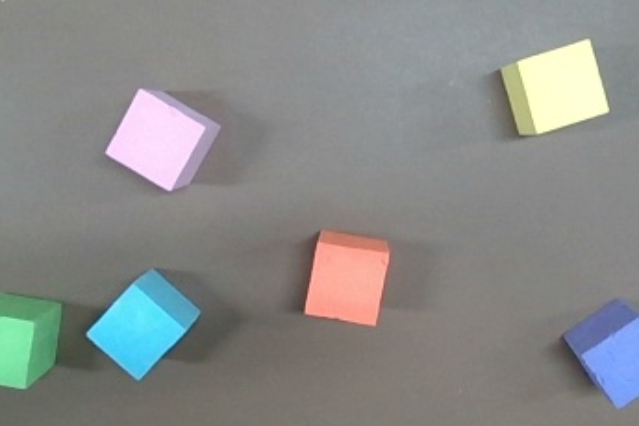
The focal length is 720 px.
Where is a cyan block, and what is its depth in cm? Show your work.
Position in the image: (150, 319)
Edge pixels: (111, 358), (176, 289)
Apparent span = √((176 - 111)² + (358 - 289)²) = 95 px
Actual span ≈ 7.7 cm
Distance from the camera = focal length × actual span / apparent span = 720 × 7.7 / 95 = 58.4 cm
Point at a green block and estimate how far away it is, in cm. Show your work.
Position in the image: (10, 330)
Edge pixels: (2, 384), (16, 294)
Apparent span = √((16 - 2)² + (384 - 294)²) = 91 px
Actual span ≈ 7.9 cm
Distance from the camera = focal length × actual span / apparent span = 720 × 7.9 / 91 = 62.5 cm
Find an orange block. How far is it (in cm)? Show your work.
Position in the image: (350, 263)
Edge pixels: (311, 271), (384, 284)
Apparent span = √((384 - 311)² + (284 - 271)²) = 74 px
Actual span ≈ 6.0 cm
Distance from the camera = focal length × actual span / apparent span = 720 × 6.0 / 74 = 58.4 cm
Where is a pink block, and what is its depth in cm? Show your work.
Position in the image: (162, 139)
Edge pixels: (141, 175), (183, 103)
Apparent span = √((183 - 141)² + (175 - 103)²) = 83 px
Actual span ≈ 6.6 cm
Distance from the camera = focal length × actual span / apparent span = 720 × 6.6 / 83 = 57.3 cm
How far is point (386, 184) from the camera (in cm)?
62.9
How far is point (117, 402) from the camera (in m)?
0.657
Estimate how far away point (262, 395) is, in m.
0.656
